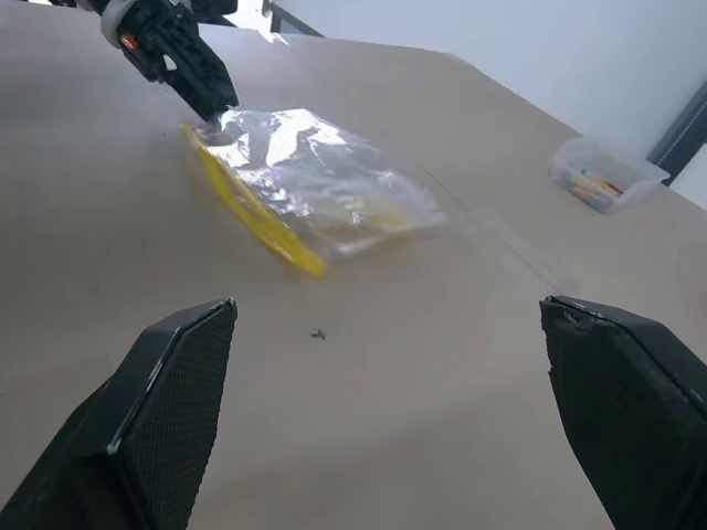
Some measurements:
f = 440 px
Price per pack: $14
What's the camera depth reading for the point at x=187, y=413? 7.3 centimeters.
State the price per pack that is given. $14
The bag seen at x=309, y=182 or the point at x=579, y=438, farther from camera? The bag seen at x=309, y=182.
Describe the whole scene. Two black gripper fingers frame the near side of a beige-grey table, while another dark gripper at the upper left holds a shiny clear plastic bag with a yellow strip along one edge. A small translucent container with colourful items inside sits near the table's far right edge. A tiny dark speck lies on the bare surface in the middle.
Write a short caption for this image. Robot gripper holding a clear plastic bag
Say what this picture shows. A robot gripper holds a clear plastic bag with a yellow edge over a plain table, seen from between two black gripper fingers.
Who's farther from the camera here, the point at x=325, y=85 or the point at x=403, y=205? The point at x=325, y=85.
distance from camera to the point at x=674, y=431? 6.0 centimeters.
